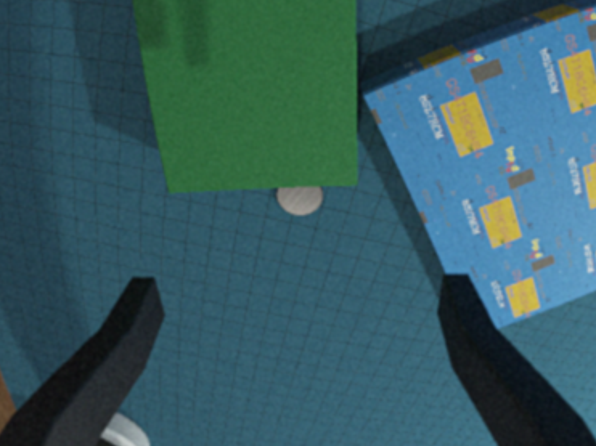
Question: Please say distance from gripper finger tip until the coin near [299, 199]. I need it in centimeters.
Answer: 9.9cm

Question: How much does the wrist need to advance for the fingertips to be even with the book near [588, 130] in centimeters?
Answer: 8.0cm

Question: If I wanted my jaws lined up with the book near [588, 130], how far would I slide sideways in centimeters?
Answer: right: 12.5cm

